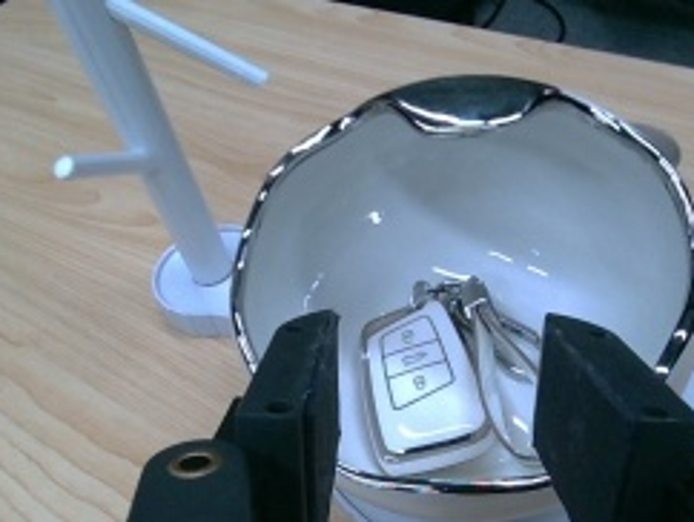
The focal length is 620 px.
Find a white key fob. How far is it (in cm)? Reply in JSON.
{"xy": [428, 425], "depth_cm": 20.0}
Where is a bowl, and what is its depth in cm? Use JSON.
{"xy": [480, 179], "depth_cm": 21.7}
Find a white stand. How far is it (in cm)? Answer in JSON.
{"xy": [193, 268], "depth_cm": 28.2}
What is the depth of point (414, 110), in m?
0.172
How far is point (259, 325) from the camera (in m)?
0.182
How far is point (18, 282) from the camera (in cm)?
32.8
